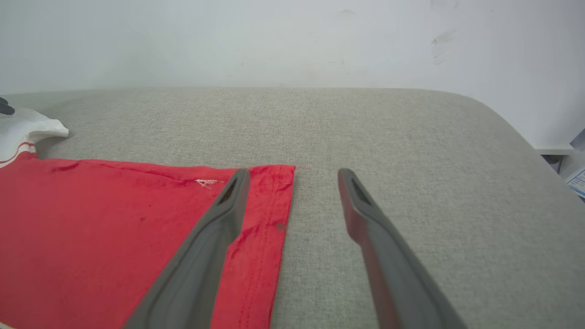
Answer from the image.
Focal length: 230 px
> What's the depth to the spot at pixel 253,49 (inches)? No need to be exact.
Around 20 inches.
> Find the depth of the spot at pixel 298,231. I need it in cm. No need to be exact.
Around 17 centimeters.
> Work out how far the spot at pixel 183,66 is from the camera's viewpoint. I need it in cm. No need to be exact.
54 centimeters from the camera.
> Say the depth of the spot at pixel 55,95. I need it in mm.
Maybe 404 millimeters.
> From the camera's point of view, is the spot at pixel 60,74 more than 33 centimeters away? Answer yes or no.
yes
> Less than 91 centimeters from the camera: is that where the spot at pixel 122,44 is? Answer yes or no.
yes
